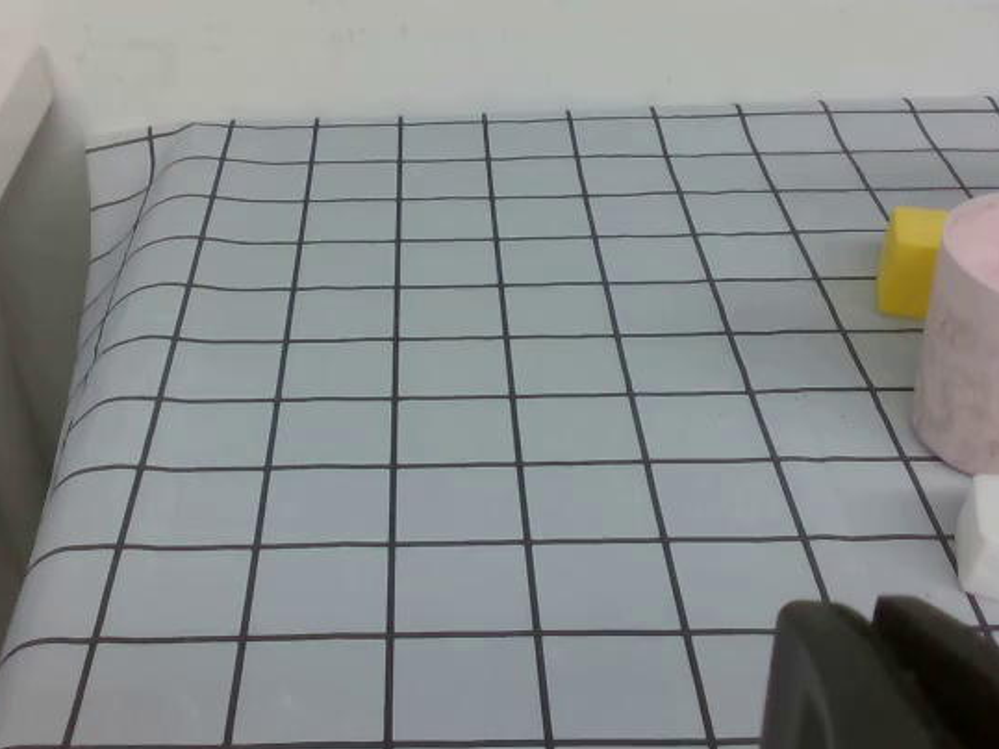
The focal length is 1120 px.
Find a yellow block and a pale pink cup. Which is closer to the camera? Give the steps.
Yellow block: pixel (916, 227), depth ≈ 53.0 cm
Pale pink cup: pixel (966, 388), depth ≈ 42.7 cm
Compare the depths: 42.7 < 53.0
Closer: pale pink cup
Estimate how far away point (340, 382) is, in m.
0.508
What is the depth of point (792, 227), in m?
0.610
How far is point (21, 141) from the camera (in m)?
0.649
